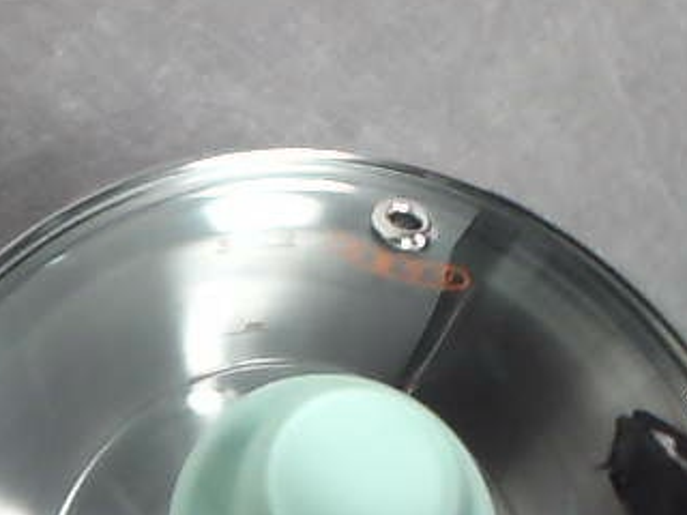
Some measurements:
[request] What's the distance to the point at x=275, y=247 from the camera position?
[reply] 208 mm
[request] Which is nearest the camera out of the point at x=385, y=80 and the point at x=262, y=434?
[reply] the point at x=262, y=434
[request] So how far is the point at x=344, y=400 from the point at x=275, y=247?
[reply] 78 mm
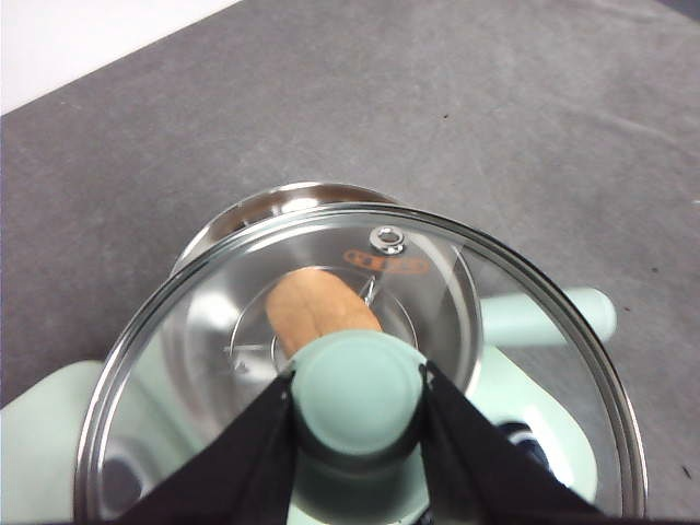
[request] What's the distance to the orange-brown potato at pixel x=318, y=310 from the camera position?
[reply] 187 mm
[request] Which is nearest the camera out of the point at x=158, y=129 and the point at x=354, y=406?
[reply] the point at x=354, y=406
[request] So how far is the point at x=158, y=129 from the point at x=308, y=308?
[reply] 369 mm
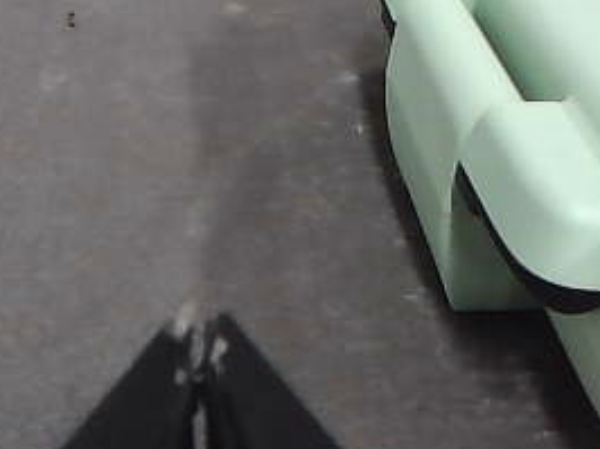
[request] What's the distance to the point at x=400, y=242 from the camera position?
[reply] 343 mm
[request] Which is nearest the camera out of the point at x=384, y=411 and the point at x=271, y=84?
[reply] the point at x=384, y=411
[request] So how far is the point at x=384, y=411 from the point at x=400, y=242?
[reply] 73 mm
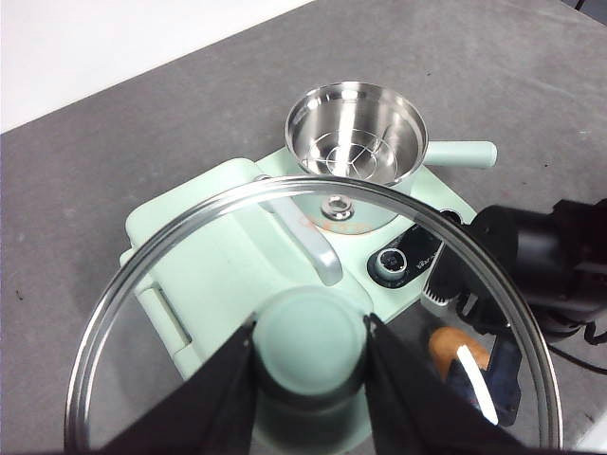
[request] What's the distance to the steamer at pixel x=356, y=133 from the camera position?
[reply] 534 mm
[request] Which is nearest the camera out of the point at x=550, y=203 and the point at x=364, y=369?
[reply] the point at x=364, y=369
[request] So how far is the point at x=42, y=325 from the point at x=572, y=289?
[reply] 528 mm
